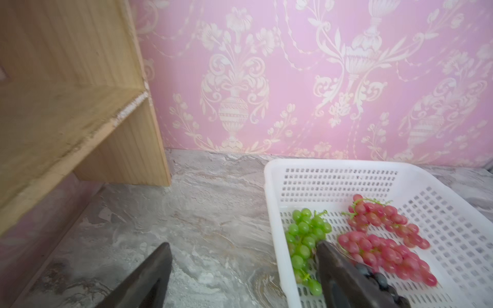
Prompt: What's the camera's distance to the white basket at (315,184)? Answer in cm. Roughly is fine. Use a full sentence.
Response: The camera is separated from the white basket by 37cm.

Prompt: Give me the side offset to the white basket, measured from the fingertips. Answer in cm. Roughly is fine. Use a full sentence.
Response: Taken left-right from the claw, the white basket is located 15cm to the right.

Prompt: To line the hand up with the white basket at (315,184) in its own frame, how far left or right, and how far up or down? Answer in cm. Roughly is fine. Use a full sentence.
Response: The sideways and vertical offset from the gripper's axis to the white basket at (315,184) is 15cm to the right and 14cm down.

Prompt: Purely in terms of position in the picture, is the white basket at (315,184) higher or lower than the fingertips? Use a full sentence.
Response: In the picture, the white basket at (315,184) appears higher than the fingertips.

